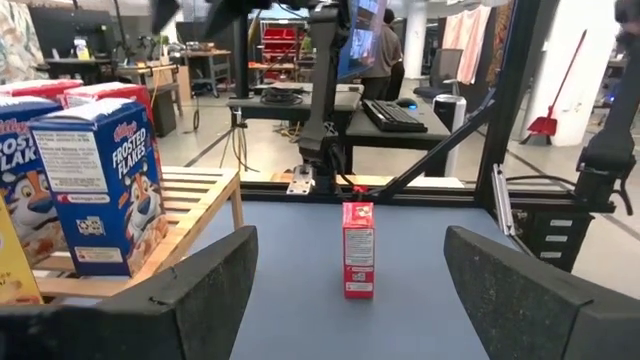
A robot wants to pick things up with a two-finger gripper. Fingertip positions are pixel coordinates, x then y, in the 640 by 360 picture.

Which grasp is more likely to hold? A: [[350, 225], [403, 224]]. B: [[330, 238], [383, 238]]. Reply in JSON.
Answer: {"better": "B", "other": "finger_hits_object"}

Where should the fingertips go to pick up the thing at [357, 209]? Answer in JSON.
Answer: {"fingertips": [[334, 232], [378, 232]]}

